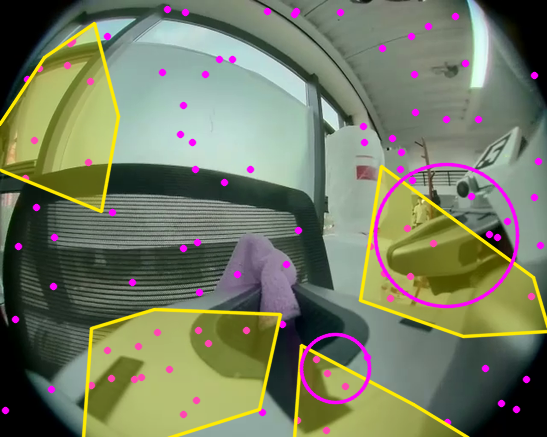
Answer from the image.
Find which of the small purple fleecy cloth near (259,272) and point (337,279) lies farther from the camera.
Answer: Point (337,279).
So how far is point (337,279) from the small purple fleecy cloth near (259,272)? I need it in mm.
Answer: 470 mm.
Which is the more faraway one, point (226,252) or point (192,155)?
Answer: Point (192,155).
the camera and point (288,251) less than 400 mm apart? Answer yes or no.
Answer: Yes.
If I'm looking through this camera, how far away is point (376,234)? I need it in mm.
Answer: 461 mm.
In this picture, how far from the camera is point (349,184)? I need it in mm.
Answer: 472 mm.
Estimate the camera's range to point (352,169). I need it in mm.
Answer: 457 mm.
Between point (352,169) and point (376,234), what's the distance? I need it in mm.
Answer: 290 mm.
